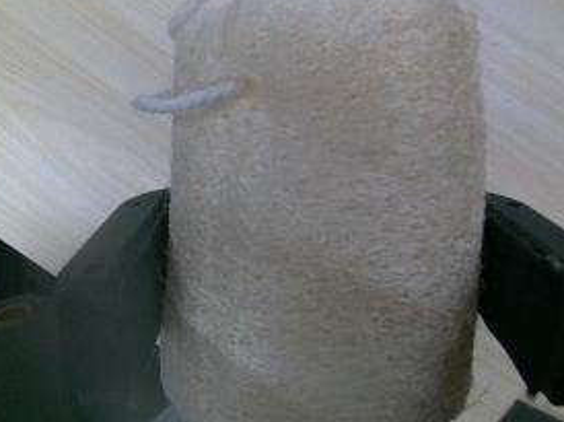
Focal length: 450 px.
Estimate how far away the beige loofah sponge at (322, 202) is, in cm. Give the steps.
True size: about 5.3 cm
Edges: (171, 202), (484, 202)
Size in pixels = 484 - 171 = 313 px
Distance from the camera = focal length * true size / size in pixels = 450 * 5.3 / 313 = 7.6 cm
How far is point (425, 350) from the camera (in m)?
0.075
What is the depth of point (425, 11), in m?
0.063
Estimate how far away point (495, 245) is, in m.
0.084
